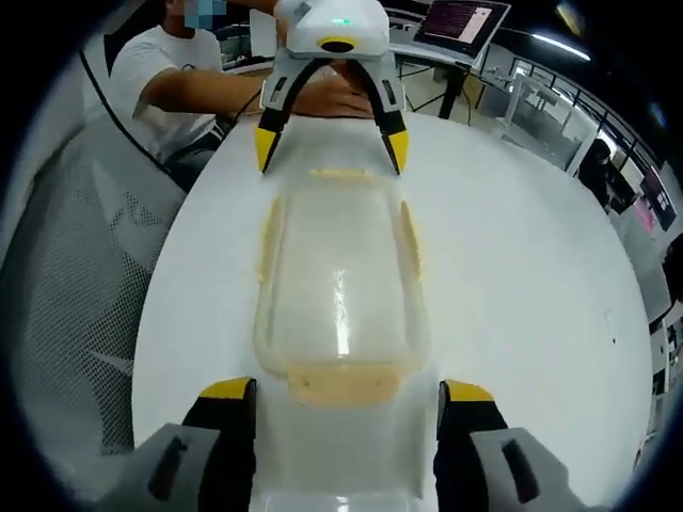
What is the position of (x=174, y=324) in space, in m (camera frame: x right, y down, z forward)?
(-0.129, 0.042, 0.133)

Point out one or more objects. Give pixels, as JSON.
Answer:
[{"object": "chair", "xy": [75, 267]}, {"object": "laptop", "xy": [459, 21]}]

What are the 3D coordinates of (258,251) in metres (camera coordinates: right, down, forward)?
(-0.067, -0.015, 0.170)

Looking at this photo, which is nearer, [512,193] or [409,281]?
[409,281]

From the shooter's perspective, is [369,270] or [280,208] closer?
[369,270]

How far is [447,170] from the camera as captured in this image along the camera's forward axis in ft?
0.825

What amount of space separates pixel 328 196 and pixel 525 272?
219 mm

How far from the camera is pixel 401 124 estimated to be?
0.604 feet

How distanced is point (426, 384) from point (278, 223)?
0.170m

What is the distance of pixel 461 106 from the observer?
8.967 feet

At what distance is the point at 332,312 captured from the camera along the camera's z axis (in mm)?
149

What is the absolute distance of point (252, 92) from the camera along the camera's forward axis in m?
0.279

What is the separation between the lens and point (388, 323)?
14.7 cm

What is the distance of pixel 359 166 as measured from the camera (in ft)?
0.770

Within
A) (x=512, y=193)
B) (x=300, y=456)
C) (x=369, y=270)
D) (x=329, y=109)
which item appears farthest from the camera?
(x=329, y=109)

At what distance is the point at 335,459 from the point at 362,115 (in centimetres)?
42.5

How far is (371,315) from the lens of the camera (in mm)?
149

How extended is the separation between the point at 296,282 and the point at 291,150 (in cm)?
18.4
